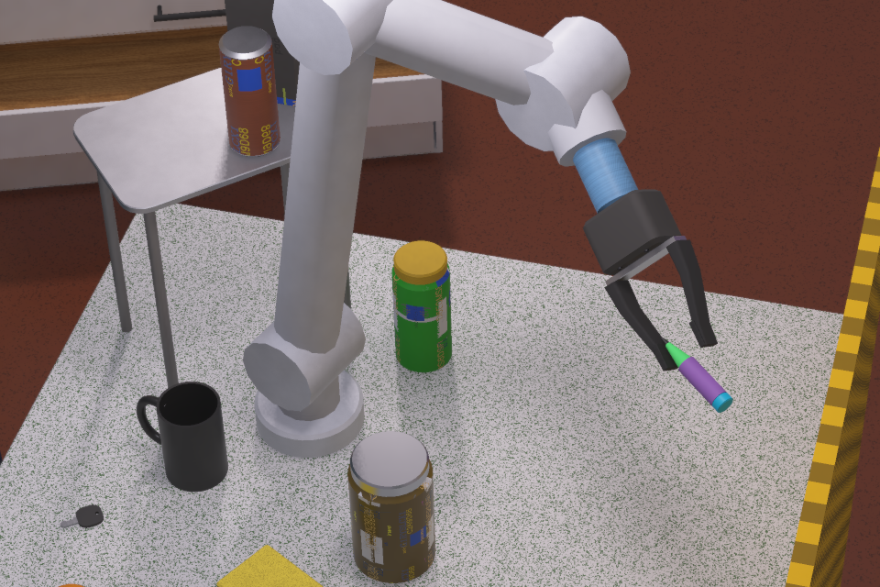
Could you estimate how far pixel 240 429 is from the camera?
263.1 cm

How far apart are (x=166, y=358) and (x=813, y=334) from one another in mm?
723

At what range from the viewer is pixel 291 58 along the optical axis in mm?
2506

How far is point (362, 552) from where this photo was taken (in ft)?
8.037

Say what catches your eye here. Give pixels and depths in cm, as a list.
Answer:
- can (249,91): 242.8 cm

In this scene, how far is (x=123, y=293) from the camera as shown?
8.873 feet

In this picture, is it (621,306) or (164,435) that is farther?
(164,435)

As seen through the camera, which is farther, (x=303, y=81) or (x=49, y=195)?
(x=49, y=195)

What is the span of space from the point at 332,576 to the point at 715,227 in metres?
1.765

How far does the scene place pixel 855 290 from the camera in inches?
91.15

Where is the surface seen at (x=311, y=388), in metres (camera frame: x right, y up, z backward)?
(-0.134, -0.098, -2.515)

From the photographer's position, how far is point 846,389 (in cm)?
222.0

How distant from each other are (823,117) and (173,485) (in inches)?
80.58

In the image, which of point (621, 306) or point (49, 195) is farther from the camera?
point (49, 195)

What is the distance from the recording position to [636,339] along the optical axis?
8.918ft

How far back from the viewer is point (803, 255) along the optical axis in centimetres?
404.4

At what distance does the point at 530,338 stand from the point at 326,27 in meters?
0.670

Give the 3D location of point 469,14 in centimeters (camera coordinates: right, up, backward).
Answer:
(2.7, 25.6, -222.3)
